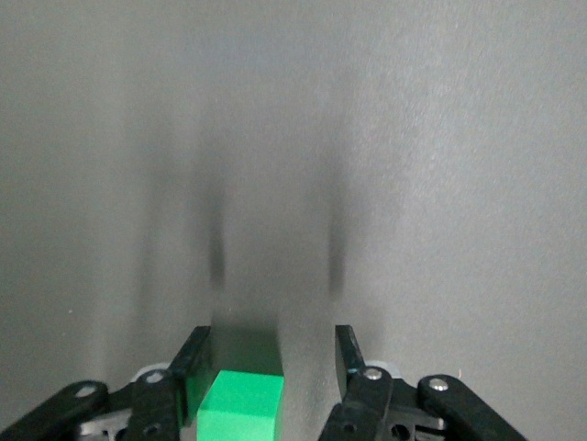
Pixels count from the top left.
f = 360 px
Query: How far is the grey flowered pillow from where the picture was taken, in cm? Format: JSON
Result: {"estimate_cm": null}
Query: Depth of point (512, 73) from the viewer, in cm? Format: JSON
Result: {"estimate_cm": 16.3}
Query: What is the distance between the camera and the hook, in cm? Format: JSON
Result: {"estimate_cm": null}
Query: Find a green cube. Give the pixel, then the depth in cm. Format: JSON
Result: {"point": [239, 406], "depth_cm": 15.9}
